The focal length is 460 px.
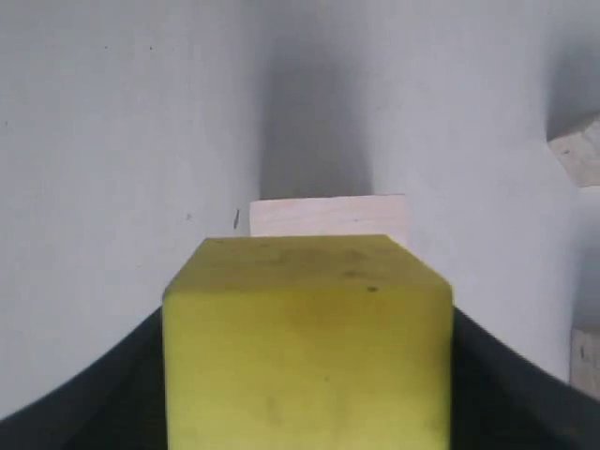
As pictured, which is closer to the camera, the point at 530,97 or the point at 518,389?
the point at 518,389

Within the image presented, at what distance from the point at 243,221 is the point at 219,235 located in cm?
1.8

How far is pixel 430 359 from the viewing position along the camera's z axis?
89 millimetres

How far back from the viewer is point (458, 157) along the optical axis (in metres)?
0.320

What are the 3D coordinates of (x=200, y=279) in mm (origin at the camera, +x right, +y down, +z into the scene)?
(-20, 15, 95)

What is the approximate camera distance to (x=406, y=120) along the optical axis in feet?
1.051

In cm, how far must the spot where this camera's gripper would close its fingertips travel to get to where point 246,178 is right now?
20.5

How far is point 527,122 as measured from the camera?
0.323 metres

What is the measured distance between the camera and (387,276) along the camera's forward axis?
0.320ft

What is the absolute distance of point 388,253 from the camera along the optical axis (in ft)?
0.404

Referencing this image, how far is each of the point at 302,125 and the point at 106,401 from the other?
0.863ft

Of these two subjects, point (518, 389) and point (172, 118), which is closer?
point (518, 389)

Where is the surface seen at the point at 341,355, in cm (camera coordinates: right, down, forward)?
(0.8, 2.8, 8.7)

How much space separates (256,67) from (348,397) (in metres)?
0.278

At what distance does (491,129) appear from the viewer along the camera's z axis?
1.056 ft

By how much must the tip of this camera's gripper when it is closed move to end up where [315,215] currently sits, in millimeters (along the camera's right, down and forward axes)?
(7, -30, 115)

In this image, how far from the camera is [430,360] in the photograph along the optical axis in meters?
0.089

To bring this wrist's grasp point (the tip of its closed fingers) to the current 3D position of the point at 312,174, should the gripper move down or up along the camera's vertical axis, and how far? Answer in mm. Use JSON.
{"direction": "up", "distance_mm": 56}

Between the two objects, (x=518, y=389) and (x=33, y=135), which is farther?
(x=33, y=135)

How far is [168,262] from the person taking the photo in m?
0.309

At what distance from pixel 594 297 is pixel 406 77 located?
0.198m

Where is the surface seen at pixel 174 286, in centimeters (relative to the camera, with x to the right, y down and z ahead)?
(-2.4, 1.5, 8.9)

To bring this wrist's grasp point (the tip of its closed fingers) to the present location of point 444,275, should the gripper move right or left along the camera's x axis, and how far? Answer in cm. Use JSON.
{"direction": "right", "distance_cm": 9.8}

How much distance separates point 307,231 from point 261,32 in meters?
0.160
